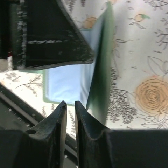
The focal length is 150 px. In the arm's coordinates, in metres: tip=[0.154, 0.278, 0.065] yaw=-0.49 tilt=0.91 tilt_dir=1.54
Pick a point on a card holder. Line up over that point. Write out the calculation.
Card holder: at (65, 82)
Going straight down, the gripper lands at: (90, 97)
Gap right in the picture ≈ -0.042 m
Gap up in the picture ≈ 0.017 m
Picture right, in the arm's axes = (cos(yaw), sin(yaw)) = (cos(-0.49), sin(-0.49)) = (0.882, -0.471)
Picture up, in the arm's axes = (-sin(yaw), cos(yaw)) = (0.471, 0.882)
Move = gap right · picture right + gap up · picture up = -0.042 · (0.882, -0.471) + 0.017 · (0.471, 0.882) = (-0.029, 0.035) m
New position = tip + move = (0.154, 0.278) + (-0.029, 0.035) = (0.125, 0.313) m
Length of the move = √((-0.029)² + 0.035²) = 0.045 m
Lined up before moving (within 0.02 m)? 0.045 ≥ 0.02, so no
